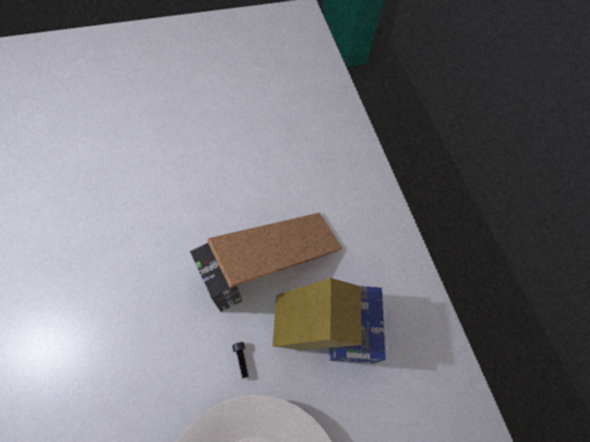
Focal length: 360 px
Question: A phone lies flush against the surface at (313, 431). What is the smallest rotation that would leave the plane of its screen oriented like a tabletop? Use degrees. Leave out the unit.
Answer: 30

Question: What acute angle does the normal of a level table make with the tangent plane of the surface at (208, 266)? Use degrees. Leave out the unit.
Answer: 90

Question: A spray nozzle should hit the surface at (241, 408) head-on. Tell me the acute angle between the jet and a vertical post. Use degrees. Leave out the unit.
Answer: 30

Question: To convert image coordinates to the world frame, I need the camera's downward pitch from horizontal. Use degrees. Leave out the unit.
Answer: 64

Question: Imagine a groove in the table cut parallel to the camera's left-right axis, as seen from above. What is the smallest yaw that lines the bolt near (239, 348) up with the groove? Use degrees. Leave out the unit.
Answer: 73

